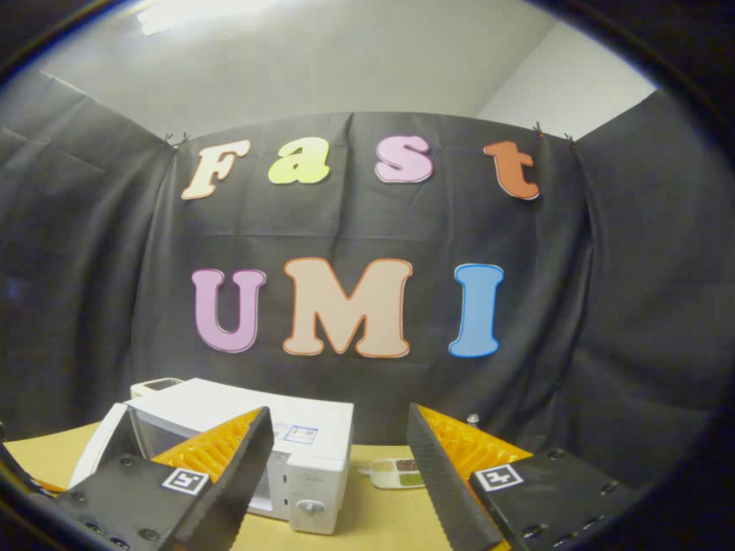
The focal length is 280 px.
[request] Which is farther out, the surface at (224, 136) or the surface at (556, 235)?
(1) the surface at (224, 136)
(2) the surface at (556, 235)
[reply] 1
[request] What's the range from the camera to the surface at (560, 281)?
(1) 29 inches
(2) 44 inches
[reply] 1
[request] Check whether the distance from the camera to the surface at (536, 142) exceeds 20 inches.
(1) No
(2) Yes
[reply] 2
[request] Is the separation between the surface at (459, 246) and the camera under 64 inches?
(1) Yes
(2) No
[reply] 1
